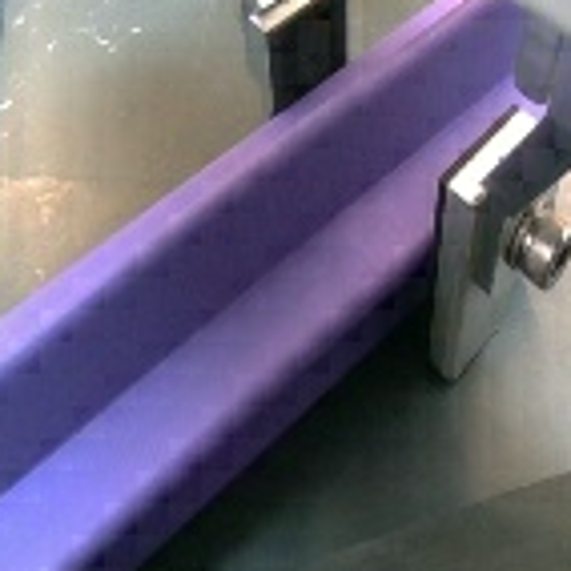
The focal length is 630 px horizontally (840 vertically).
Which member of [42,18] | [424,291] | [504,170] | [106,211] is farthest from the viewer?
[42,18]

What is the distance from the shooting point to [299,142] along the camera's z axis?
14.2 centimetres

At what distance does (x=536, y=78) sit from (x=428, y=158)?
0.038 m

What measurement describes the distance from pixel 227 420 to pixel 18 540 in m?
0.041

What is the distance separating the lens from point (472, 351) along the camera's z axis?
0.438ft

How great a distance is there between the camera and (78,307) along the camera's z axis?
122mm

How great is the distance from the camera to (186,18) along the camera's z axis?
21.6 centimetres

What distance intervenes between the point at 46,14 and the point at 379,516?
177mm

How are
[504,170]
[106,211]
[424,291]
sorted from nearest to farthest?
[504,170] → [424,291] → [106,211]

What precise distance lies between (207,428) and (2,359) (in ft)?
0.123

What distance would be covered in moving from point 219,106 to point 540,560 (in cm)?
13.9

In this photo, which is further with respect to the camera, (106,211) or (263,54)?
(106,211)

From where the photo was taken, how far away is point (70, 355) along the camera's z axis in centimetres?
12.2

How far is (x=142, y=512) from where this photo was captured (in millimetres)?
118

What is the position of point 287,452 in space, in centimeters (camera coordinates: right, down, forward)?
(0.1, 2.7, 13.2)

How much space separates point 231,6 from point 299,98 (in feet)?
0.246

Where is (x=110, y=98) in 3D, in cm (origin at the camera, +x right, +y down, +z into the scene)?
(-5.2, -4.2, 20.0)

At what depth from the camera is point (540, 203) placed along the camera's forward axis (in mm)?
125

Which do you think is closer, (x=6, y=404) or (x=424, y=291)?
(x=6, y=404)

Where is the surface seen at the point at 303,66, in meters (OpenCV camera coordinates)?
(0.005, -0.039, 0.154)

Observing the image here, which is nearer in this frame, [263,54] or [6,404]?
[6,404]

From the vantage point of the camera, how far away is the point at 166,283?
129mm

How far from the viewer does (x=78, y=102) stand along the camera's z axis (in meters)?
0.201
